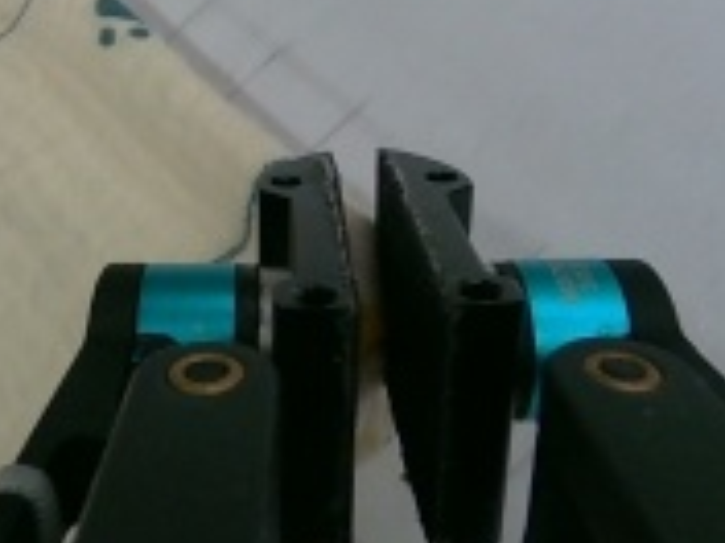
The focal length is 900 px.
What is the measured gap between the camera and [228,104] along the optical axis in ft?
0.52

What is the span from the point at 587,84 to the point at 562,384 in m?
0.09

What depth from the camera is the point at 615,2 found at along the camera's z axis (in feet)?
0.51

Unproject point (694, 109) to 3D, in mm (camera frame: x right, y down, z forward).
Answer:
(52, -26, 146)

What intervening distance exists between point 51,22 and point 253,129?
53 mm

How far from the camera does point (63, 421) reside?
0.07 meters

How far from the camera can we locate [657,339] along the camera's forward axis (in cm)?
8.2

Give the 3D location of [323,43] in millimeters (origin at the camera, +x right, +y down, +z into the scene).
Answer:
(-7, -41, 160)

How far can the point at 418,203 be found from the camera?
9.5 cm

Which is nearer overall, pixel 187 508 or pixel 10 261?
pixel 187 508

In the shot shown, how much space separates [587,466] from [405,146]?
9.2cm

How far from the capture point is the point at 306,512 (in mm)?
79

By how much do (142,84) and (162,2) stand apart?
0.75 inches

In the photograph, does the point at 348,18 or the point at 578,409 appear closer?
the point at 578,409

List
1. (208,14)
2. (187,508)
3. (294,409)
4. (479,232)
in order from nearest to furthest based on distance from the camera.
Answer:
1. (187,508)
2. (294,409)
3. (479,232)
4. (208,14)

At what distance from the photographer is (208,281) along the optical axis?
8.4 cm

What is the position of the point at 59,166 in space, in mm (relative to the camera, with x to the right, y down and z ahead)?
(-56, -19, 160)

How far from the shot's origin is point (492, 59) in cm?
15.4

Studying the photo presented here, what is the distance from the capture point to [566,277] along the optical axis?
3.37 inches

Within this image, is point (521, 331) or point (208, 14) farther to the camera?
point (208, 14)

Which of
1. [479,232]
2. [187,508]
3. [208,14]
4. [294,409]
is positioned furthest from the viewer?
[208,14]

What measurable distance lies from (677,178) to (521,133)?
0.080ft

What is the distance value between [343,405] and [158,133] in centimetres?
9.5
